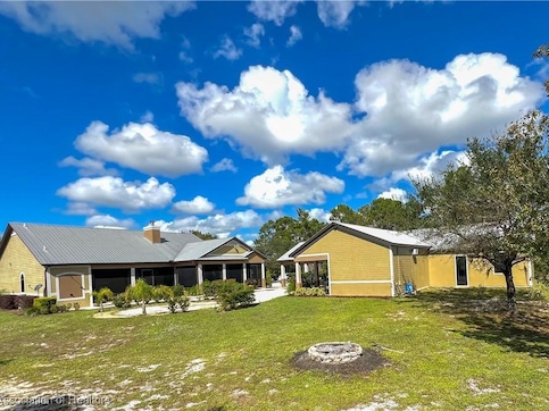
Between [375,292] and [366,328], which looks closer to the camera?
[366,328]

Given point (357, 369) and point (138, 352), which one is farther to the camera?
point (138, 352)

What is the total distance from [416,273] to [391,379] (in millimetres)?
17644

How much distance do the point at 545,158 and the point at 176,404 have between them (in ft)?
31.9

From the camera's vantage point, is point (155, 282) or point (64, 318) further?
point (155, 282)

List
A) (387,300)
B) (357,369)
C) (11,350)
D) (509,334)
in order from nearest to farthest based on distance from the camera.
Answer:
(357,369), (509,334), (11,350), (387,300)

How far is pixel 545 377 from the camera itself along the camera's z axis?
7640 mm

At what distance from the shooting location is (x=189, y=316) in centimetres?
1960

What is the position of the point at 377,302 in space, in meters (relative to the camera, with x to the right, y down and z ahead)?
(5.19, 4.86, 19.39)

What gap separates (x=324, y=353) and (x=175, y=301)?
544 inches

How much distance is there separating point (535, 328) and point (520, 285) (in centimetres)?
1334

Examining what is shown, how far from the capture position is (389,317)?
49.8 ft

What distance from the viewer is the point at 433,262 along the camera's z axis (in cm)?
2679

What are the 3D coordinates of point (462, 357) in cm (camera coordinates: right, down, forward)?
(460, 372, 936)

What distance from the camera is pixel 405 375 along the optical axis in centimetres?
827

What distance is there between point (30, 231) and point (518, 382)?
3204 centimetres

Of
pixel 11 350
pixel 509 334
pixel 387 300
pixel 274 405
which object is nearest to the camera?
pixel 274 405

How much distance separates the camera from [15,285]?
30548 millimetres

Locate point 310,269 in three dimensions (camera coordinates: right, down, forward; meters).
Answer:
(3.36, 5.84, 35.72)

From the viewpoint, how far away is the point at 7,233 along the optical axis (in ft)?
102

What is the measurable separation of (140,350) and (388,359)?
25.9 ft

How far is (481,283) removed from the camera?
981 inches

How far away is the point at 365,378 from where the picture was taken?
324 inches
